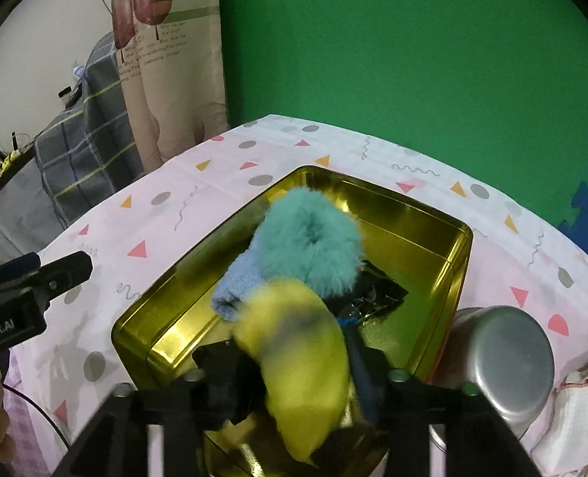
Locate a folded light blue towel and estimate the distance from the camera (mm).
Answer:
(239, 284), 169 mm

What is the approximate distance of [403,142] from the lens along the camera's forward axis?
374 millimetres

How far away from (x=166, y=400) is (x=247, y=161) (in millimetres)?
356

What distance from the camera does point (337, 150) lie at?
1.219 ft

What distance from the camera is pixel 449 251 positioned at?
0.196 metres

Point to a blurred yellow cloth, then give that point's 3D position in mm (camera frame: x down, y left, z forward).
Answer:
[300, 358], at (42, -2, 81)

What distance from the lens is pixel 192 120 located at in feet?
1.628

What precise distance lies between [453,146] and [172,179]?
44.5 cm

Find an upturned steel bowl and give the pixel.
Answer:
(504,362)

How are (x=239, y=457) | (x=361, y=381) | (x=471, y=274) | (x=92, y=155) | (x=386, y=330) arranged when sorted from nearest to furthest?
(x=361, y=381), (x=239, y=457), (x=386, y=330), (x=471, y=274), (x=92, y=155)

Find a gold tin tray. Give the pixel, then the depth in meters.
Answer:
[418,219], 0.203 meters

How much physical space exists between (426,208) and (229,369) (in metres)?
0.194

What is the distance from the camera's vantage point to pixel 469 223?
0.239 m

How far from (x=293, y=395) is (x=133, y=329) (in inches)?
5.54

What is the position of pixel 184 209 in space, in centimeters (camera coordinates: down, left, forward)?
(-3.8, 13.9, 29.7)

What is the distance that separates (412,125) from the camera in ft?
1.139

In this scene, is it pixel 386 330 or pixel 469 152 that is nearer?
pixel 386 330

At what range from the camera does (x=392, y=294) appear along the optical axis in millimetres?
176

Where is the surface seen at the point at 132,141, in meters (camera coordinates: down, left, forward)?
(-0.322, 0.508, 0.636)

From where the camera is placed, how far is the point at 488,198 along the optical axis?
26.9cm

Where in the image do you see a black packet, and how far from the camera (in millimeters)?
(378, 293), 168 millimeters
